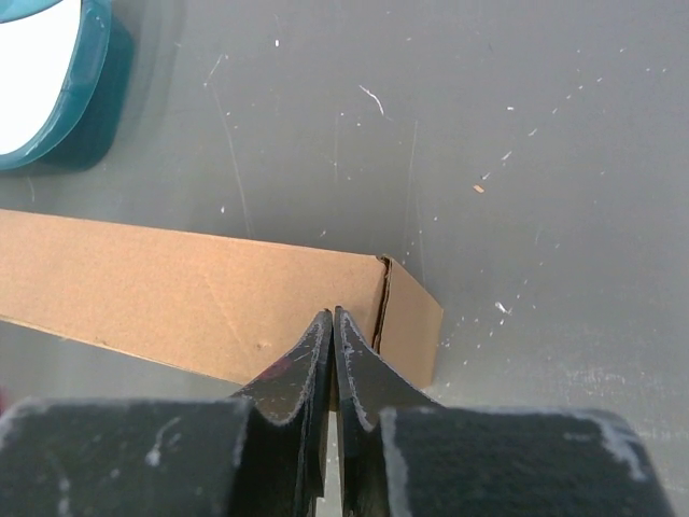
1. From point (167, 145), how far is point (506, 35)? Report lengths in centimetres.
35.6 centimetres
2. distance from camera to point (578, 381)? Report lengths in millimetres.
289 millimetres
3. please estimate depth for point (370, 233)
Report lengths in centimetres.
36.2 centimetres
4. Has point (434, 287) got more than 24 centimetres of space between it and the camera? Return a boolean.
true
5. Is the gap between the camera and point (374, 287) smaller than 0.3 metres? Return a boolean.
true
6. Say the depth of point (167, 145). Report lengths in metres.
0.462 metres
